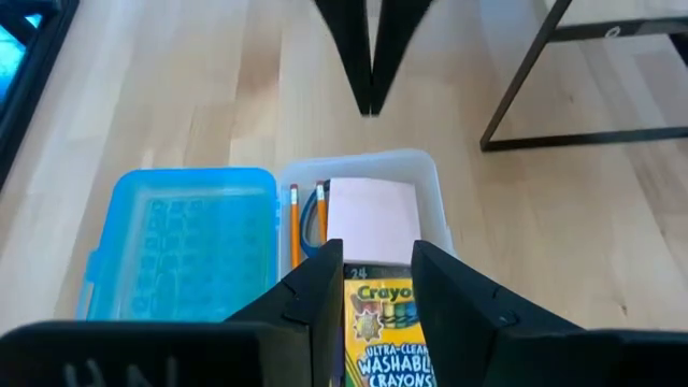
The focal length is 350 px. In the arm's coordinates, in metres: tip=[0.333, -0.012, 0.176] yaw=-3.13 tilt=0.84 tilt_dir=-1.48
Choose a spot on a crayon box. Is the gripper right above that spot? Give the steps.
Crayon box: pixel (384, 321)
Going straight down, the gripper lands at: (380, 325)
Error right in the image ≈ 0.003 m
Error up in the image ≈ 0.002 m
Image right, in the arm's axes = (cos(yaw), sin(yaw)) = (cos(-3.13), sin(-3.13)) = (-1.000, -0.012)
Image up, in the arm's axes = (-sin(yaw), cos(yaw)) = (0.012, -1.000)
Move = error right × image right + error up × image up = 0.003 × (-1.000, -0.012) + 0.002 × (0.012, -1.000) = (-0.003, -0.002) m
Target = tip + move = (0.333, -0.012) + (-0.003, -0.002) = (0.330, -0.014) m
Length of the move = √((-0.003)² + (-0.002)²) = 0.004 m
Lined up (within 0.02 m)? 0.004 < 0.02, so yes
